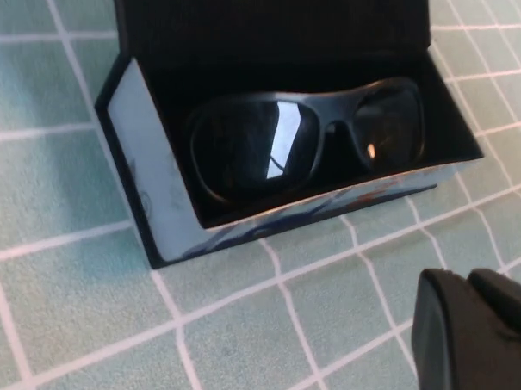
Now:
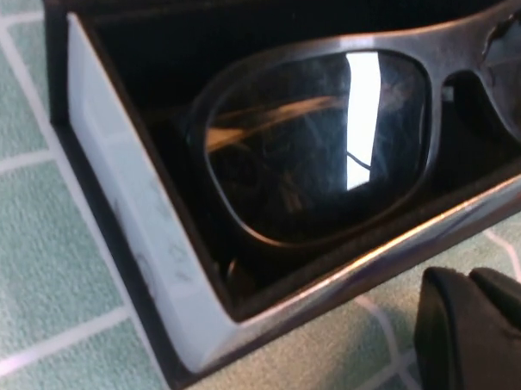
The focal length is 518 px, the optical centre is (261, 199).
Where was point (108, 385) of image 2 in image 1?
[118, 259]
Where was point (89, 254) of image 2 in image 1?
[112, 188]
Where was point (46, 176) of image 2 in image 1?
[90, 138]
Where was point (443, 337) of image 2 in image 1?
on the gripper
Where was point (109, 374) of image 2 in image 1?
[119, 253]
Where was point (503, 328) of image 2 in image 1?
on the gripper
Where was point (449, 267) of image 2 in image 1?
[315, 232]
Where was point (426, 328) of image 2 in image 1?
on the gripper
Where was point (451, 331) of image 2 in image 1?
on the gripper
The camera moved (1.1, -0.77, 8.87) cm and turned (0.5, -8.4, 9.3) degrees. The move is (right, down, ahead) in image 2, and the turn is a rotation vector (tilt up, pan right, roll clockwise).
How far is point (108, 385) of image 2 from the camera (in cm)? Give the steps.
Match in image 1: (118, 259)
Lens distortion: small
Without the rotation = (118, 259) rotated by (-0.5, 8.4, -9.3) degrees = (208, 278)
Parallax in y = 278 - 385 = -107 px
Pixels from centre = 278 - 199 = 79 px
Depth = (focal length * move down - pixels from centre * move ahead) / parallax = (518 * (-0.77) - 79 * 8.87) / (-107) = (-398.86 - 700.73) / (-107) = -1099.59 / (-107) = 10.3 cm
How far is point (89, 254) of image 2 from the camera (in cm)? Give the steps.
Match in image 1: (112, 188)
Lens distortion: small
Without the rotation = (112, 188) rotated by (-0.5, 8.4, -9.3) degrees = (192, 210)
Parallax in x = 192 - 89 = 103 px
Pixels from centre = 192 - 261 = -69 px
Depth = (focal length * move right - pixels from centre * move ahead) / parallax = (518 * 1.1 - (-69) * 8.87) / 103 = (569.8 - (-612.03)) / 103 = 1181.83 / 103 = 11.5 cm
